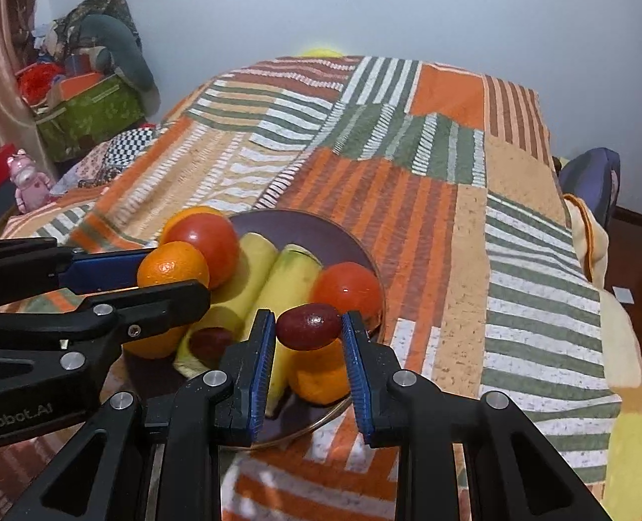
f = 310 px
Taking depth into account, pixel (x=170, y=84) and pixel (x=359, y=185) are 143.9 centimeters apart.
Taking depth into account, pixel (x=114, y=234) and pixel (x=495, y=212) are 41.1 centimeters apart.
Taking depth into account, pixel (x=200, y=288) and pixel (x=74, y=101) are 144.0 centimeters apart.
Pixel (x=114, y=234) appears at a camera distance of 28.9 centimeters.
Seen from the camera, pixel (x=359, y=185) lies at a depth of 29.9 centimeters.
